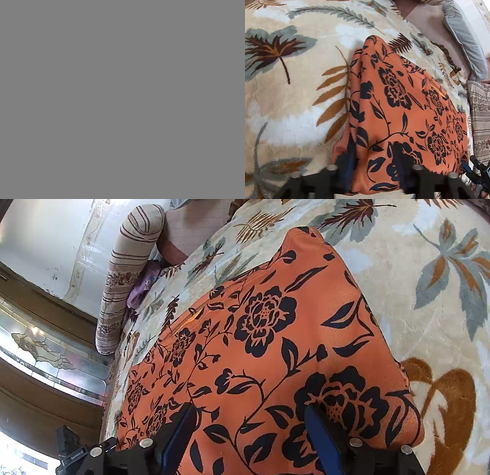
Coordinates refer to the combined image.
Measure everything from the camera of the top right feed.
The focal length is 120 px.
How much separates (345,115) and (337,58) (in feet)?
0.31

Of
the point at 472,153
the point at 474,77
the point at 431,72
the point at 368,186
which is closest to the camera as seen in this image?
the point at 368,186

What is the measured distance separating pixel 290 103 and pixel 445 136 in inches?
12.48

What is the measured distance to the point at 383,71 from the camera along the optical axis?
18.5 centimetres

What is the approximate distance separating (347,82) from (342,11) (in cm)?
21.1

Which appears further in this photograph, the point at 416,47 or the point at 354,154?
the point at 416,47

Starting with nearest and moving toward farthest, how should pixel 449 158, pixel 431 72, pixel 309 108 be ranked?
pixel 309 108 < pixel 449 158 < pixel 431 72

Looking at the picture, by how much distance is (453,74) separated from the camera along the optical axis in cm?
57.3

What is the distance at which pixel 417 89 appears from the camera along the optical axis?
0.24m

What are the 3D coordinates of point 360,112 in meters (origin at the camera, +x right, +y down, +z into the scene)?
(-0.007, 0.014, 0.129)

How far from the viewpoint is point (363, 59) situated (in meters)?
0.17

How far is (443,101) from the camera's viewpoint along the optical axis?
12.29 inches

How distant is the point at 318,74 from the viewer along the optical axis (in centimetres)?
15.6

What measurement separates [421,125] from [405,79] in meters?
0.09

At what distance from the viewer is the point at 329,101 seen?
0.492 ft

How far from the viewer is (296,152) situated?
0.348ft

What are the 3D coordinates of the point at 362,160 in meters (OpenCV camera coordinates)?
(-0.004, 0.056, 0.102)

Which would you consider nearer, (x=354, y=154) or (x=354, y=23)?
(x=354, y=154)

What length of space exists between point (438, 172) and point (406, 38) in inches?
15.83

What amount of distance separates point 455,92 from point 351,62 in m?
0.56

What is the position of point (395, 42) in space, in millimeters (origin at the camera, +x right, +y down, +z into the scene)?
(80, -168, 319)

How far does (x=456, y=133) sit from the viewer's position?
0.979 feet

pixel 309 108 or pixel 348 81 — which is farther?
pixel 348 81
